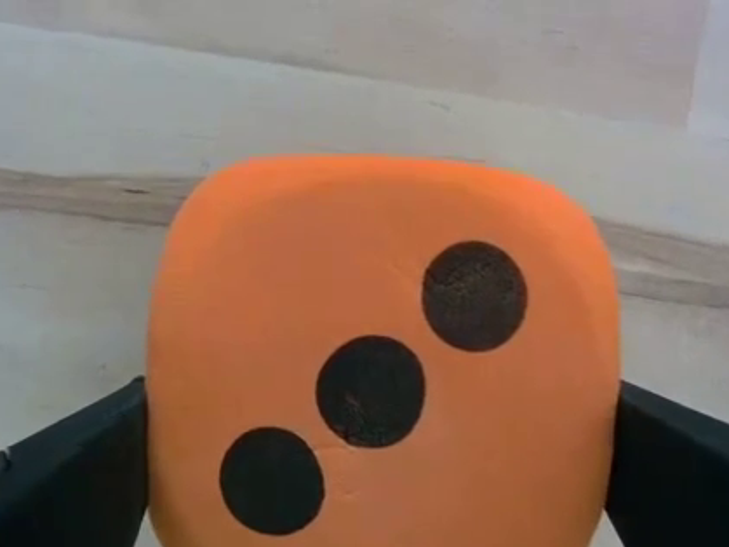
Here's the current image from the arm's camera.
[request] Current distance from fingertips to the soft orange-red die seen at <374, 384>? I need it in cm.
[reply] 2
